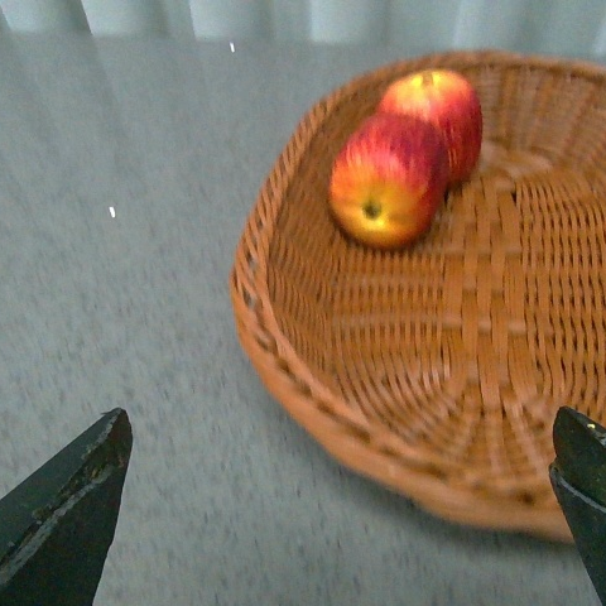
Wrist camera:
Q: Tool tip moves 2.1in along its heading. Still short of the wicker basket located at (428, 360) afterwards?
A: Yes.
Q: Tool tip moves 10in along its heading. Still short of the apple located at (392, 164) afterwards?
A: No.
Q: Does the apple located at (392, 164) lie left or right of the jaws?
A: Right, as far as I can tell.
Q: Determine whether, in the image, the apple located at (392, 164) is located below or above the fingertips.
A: The apple located at (392, 164) appears above the fingertips in the image.
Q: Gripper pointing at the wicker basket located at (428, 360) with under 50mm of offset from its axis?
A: No.
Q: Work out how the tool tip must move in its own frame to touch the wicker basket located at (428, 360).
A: It's 2.3in to the right, 2.8in down and 4.7in forward in the gripper's frame.
